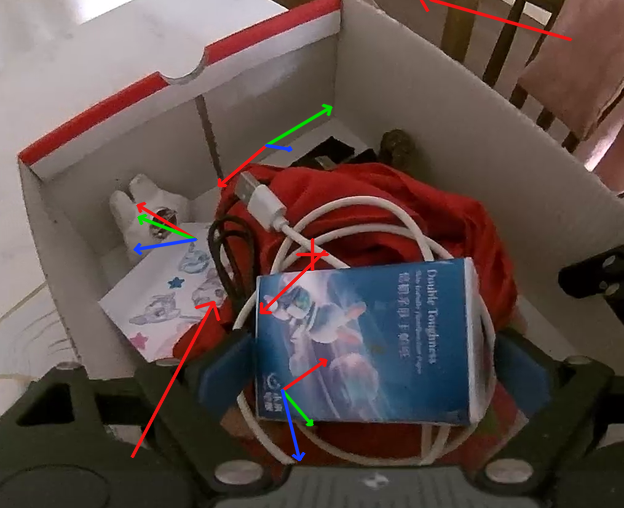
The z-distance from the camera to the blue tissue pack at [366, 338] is 13.7 centimeters.
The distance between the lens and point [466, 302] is 13.0 centimeters.
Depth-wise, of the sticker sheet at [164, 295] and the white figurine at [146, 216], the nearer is the sticker sheet.
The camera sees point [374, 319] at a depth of 13.7 centimeters.
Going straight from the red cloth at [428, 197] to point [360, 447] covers 10.8 centimeters.
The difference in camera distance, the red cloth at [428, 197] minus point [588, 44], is -24.6 centimeters.
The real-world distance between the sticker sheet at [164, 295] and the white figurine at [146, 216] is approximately 6.1 centimeters.
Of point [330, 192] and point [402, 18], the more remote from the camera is point [402, 18].
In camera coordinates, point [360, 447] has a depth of 16.5 centimeters.
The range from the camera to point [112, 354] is 18.5 centimeters.
